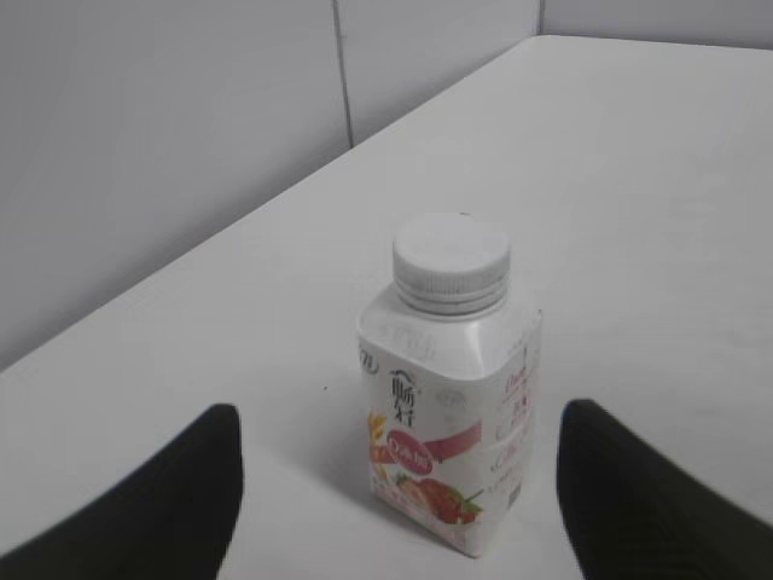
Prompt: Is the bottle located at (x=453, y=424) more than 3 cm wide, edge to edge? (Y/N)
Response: Y.

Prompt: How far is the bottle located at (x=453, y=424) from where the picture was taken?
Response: 197 mm.

